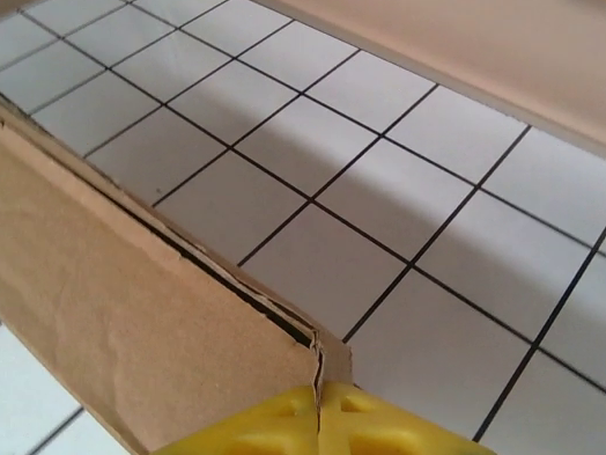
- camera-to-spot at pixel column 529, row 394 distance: 28.2 cm
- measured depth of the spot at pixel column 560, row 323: 30.8 cm
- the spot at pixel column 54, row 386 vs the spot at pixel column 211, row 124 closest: the spot at pixel column 54, row 386
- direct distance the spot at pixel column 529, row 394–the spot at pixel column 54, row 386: 30.9 cm
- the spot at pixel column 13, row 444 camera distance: 28.0 cm
